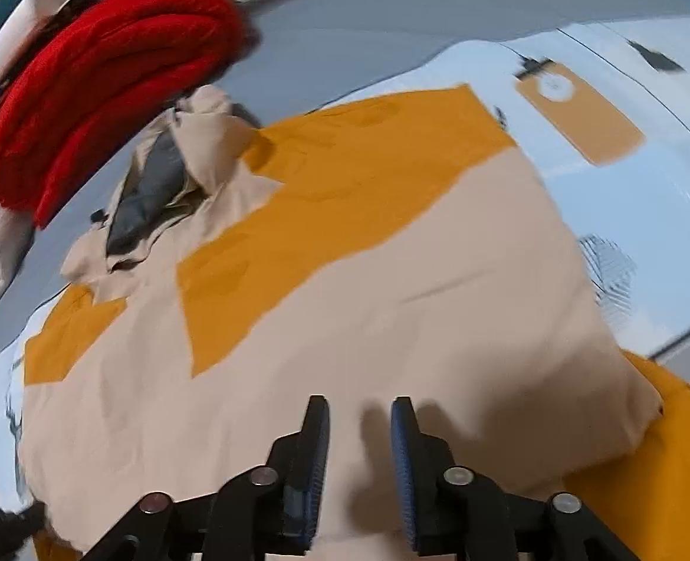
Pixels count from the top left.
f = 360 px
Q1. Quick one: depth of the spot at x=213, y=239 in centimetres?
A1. 27.1

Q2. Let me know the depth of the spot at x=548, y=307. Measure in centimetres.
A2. 14.0

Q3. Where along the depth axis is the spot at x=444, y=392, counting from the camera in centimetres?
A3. 14.3

